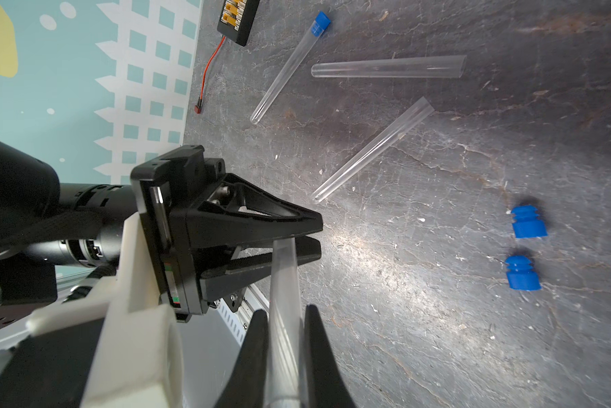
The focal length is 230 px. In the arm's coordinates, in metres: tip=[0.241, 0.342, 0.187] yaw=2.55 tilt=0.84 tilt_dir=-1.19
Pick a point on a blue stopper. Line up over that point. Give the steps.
Blue stopper: at (321, 22)
Going straight down, the gripper lands at: (281, 328)
Offset right in the picture ≈ -0.085 m, after correcting for the viewing angle (in raw pixels, the point is right of the landing spot)
Offset up in the picture ≈ 0.232 m
Picture right, in the arm's axes = (cos(yaw), sin(yaw)) = (cos(2.55), sin(2.55)) = (-0.830, 0.558)
Picture up, in the arm's axes = (-sin(yaw), cos(yaw)) = (-0.558, -0.830)
Move = offset right · picture right + offset up · picture up = -0.085 · (-0.830, 0.558) + 0.232 · (-0.558, -0.830) = (-0.059, -0.240) m
New position = tip + move = (0.241, 0.342) + (-0.059, -0.240) = (0.182, 0.102) m
Distance to move = √((-0.059)² + (-0.240)²) = 0.247 m
Already lined up (within 0.02 m)? 0.247 ≥ 0.02, so no
